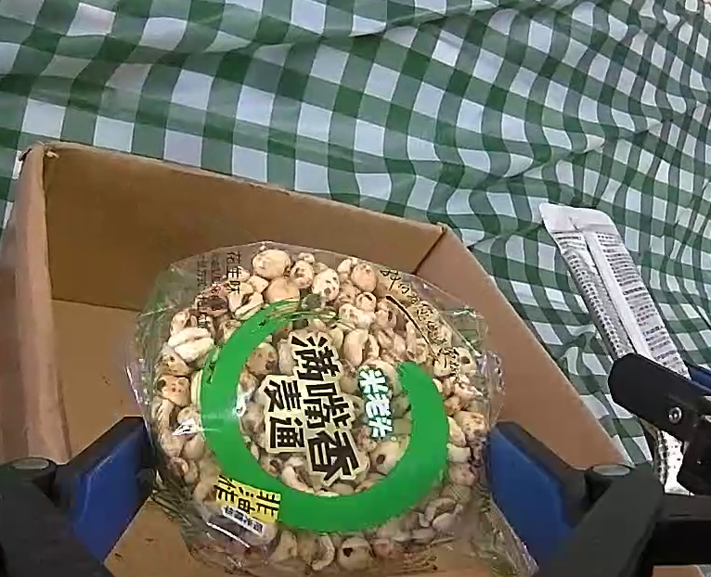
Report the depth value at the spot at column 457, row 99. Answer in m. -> 0.719 m
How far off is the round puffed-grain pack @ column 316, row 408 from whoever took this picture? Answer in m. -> 0.139 m
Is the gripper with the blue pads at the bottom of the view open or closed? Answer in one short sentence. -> The gripper is open, with its jaws spread apart on either side of the snack bag.
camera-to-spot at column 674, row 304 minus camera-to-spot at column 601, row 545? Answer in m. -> 0.930 m
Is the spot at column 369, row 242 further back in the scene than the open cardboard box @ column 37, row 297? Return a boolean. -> true
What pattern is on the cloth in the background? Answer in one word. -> Checkered
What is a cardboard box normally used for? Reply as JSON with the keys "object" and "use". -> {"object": "cardboard box", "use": "storing or carrying things"}
